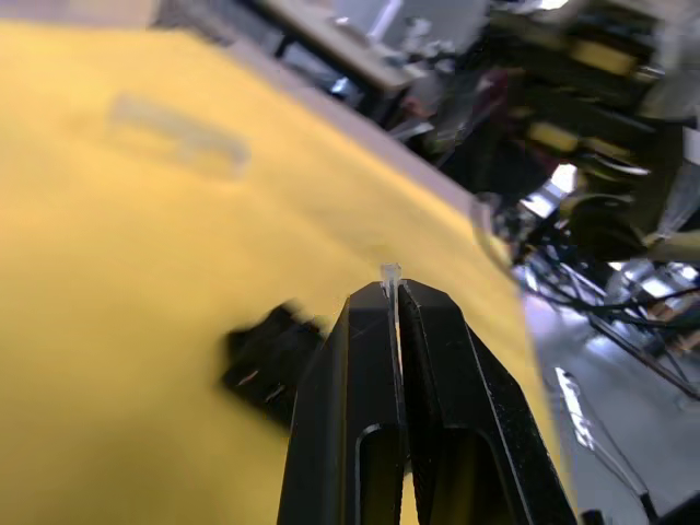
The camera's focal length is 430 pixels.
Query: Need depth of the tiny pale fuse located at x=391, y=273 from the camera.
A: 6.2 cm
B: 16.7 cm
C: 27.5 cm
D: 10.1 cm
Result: D
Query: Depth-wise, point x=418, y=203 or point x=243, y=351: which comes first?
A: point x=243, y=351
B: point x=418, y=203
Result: A
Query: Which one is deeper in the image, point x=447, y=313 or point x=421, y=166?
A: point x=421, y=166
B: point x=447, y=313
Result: A
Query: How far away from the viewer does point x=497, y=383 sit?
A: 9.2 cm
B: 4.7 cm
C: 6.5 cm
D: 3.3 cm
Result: C
